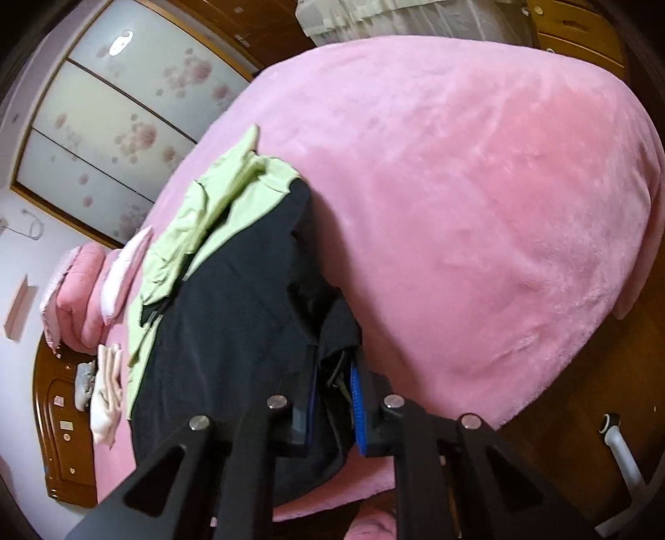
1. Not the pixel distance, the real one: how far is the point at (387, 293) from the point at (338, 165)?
140 mm
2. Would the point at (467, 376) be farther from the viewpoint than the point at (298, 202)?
No
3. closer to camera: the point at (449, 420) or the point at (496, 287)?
The point at (449, 420)
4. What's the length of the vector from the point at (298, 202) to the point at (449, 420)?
198 mm
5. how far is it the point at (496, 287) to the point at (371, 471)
117 mm
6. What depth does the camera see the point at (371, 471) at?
110 mm
